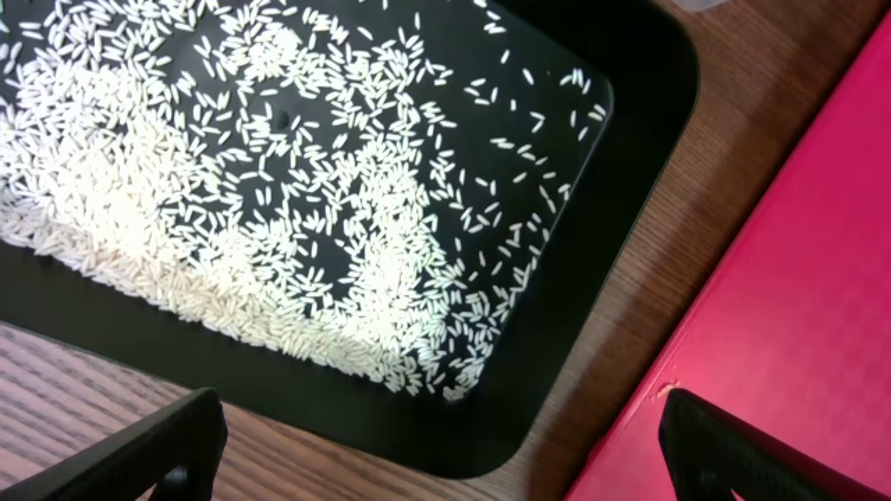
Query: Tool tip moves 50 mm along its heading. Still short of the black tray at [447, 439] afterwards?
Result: Yes.
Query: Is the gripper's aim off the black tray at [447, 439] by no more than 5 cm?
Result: No.
